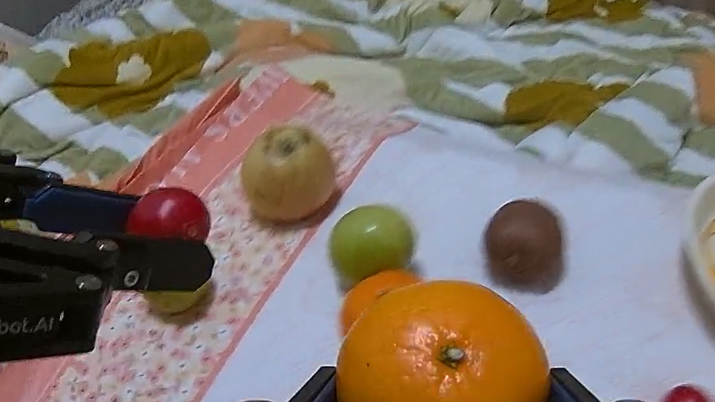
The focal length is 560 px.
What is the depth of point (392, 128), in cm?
51.8
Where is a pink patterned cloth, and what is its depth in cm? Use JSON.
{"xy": [134, 340], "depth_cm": 32.8}
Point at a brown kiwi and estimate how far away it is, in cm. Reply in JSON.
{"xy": [523, 240], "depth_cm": 33.8}
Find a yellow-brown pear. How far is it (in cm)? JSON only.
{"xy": [287, 172], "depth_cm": 37.4}
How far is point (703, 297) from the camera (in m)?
0.345
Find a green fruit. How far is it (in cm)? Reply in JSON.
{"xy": [372, 240], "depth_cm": 32.9}
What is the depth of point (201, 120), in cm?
48.4
